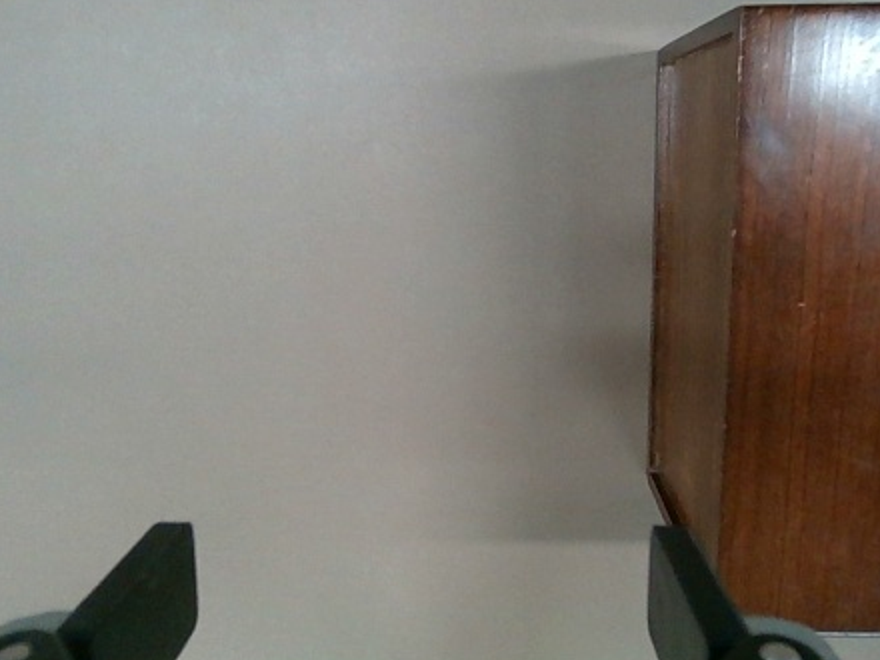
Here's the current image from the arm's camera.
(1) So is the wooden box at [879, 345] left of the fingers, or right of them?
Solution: Right, judging by the image.
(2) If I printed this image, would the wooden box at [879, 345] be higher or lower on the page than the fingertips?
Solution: The wooden box at [879, 345] is higher in the image.
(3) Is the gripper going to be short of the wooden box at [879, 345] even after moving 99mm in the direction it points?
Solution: Yep
